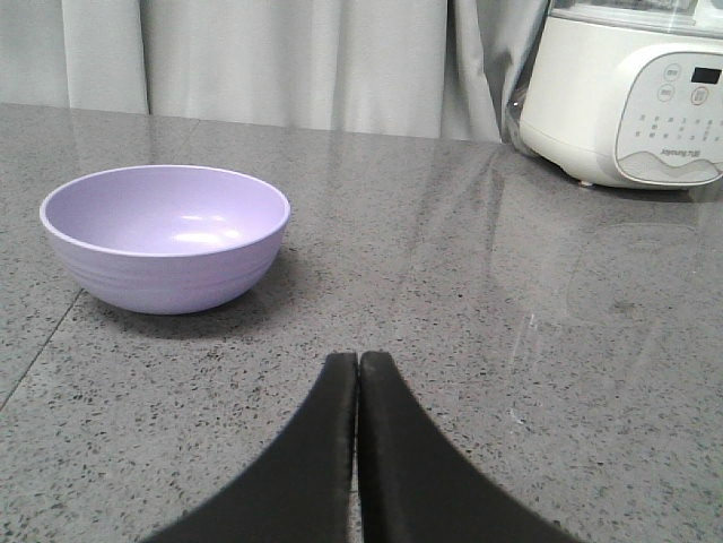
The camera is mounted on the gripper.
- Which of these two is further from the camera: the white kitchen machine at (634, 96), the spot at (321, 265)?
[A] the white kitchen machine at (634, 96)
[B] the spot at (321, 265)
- [A] the white kitchen machine at (634, 96)
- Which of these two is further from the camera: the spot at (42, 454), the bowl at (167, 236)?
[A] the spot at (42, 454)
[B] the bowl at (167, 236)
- [B] the bowl at (167, 236)
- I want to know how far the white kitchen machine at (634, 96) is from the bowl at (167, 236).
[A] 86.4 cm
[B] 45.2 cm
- [B] 45.2 cm
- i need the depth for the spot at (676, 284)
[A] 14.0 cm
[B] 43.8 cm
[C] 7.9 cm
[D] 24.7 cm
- [B] 43.8 cm
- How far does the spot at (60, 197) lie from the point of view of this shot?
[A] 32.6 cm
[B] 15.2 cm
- [A] 32.6 cm
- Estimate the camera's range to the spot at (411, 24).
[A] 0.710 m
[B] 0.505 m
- [A] 0.710 m
